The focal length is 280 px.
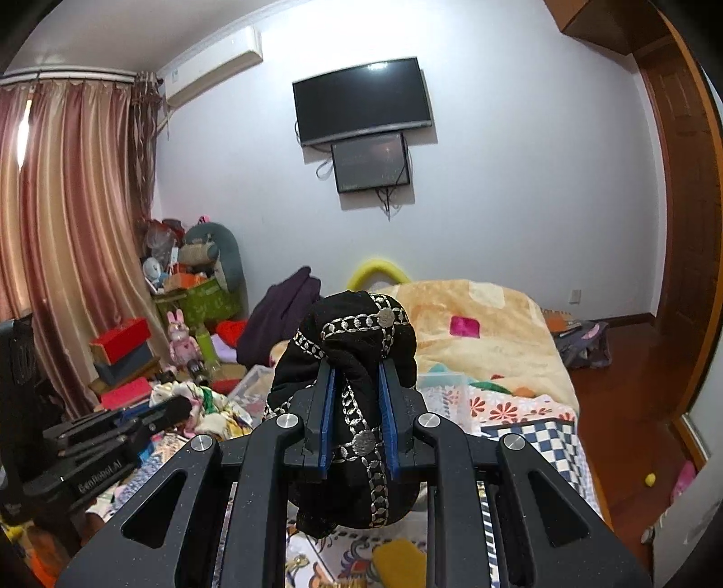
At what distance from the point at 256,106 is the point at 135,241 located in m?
1.270

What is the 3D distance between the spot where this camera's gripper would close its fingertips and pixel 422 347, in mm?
566

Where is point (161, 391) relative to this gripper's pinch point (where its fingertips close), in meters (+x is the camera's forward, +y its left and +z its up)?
(0.049, 0.157, -0.038)

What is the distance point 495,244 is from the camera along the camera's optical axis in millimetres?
1412

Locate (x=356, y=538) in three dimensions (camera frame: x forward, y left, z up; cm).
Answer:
(17.8, -0.2, -20.7)

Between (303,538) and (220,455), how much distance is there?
20.7 centimetres

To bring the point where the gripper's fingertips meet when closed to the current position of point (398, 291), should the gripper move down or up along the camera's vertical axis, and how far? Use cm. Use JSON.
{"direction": "up", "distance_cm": 6.4}

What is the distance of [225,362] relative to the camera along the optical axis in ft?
3.475

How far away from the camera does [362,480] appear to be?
0.289 ft

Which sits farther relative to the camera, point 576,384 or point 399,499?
point 576,384

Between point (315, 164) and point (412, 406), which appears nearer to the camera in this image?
point (412, 406)

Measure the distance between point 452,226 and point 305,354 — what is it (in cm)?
148.6

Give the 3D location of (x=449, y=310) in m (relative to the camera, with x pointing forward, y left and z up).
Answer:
(0.760, -0.271, -0.031)

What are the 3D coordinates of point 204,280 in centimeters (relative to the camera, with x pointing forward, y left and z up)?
(156.9, 93.4, 12.0)

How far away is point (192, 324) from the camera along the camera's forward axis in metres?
1.471

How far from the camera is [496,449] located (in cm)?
6.7

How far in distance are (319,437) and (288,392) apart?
0.202 ft

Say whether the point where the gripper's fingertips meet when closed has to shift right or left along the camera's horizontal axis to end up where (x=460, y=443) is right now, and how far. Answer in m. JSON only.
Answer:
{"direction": "right", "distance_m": 0.029}

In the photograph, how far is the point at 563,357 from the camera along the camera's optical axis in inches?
43.68

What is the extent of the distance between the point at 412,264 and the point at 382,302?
1.492 m

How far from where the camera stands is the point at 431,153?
1316 millimetres

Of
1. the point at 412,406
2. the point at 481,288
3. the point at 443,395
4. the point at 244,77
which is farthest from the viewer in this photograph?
the point at 244,77

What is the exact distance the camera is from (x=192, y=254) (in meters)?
1.635

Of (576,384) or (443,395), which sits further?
(576,384)

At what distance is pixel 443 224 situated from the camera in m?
1.446

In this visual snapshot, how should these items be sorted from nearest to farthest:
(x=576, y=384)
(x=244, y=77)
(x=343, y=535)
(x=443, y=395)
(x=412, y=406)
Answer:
1. (x=412, y=406)
2. (x=343, y=535)
3. (x=443, y=395)
4. (x=576, y=384)
5. (x=244, y=77)

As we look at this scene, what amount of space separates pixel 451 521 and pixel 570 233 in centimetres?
181.1
